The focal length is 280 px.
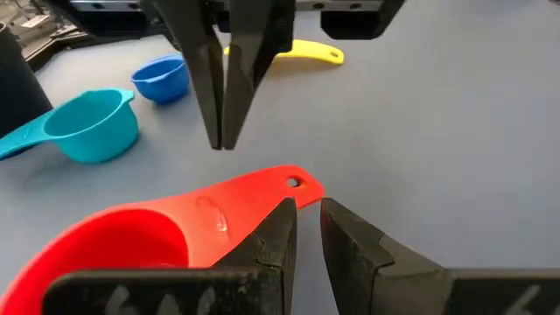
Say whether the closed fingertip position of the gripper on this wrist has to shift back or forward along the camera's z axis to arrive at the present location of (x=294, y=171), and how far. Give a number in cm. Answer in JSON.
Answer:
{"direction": "forward", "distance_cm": 3.5}

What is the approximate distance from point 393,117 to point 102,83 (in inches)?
14.59

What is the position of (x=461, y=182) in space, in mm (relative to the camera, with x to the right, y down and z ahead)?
(116, 14, 182)

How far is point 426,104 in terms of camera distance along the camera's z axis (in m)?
0.24

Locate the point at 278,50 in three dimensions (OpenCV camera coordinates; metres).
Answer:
(-0.002, -0.067, 0.172)

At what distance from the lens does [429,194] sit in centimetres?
17.9

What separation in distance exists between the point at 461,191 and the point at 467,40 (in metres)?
0.22

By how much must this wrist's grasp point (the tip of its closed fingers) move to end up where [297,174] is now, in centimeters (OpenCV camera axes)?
(-0.2, -1.2, 3.3)

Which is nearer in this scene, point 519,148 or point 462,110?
point 519,148

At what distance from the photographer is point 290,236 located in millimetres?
76

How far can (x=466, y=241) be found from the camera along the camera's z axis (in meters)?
0.15

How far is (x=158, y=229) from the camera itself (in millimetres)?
132

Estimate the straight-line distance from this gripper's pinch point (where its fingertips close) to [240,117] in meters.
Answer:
0.06

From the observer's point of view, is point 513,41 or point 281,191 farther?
point 513,41

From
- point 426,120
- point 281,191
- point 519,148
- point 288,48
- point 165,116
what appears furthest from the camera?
point 165,116

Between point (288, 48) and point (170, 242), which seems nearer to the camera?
point (170, 242)

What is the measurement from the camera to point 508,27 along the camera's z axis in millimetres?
318

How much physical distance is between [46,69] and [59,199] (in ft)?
1.12

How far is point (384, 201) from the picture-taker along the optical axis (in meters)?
0.18

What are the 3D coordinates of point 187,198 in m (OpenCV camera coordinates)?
(-0.043, 0.017, 0.128)

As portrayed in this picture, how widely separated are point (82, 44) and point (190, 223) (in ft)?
1.79

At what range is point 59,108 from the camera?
0.831 feet

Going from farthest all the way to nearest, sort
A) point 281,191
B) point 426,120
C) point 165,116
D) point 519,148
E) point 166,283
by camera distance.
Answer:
point 165,116 → point 426,120 → point 519,148 → point 281,191 → point 166,283

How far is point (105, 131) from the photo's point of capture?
23.2cm

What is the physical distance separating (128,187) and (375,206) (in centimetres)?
18.9

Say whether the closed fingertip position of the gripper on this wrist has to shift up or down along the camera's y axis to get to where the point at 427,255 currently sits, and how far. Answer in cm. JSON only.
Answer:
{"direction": "down", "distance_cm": 3.3}

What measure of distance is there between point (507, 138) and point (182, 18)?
227mm
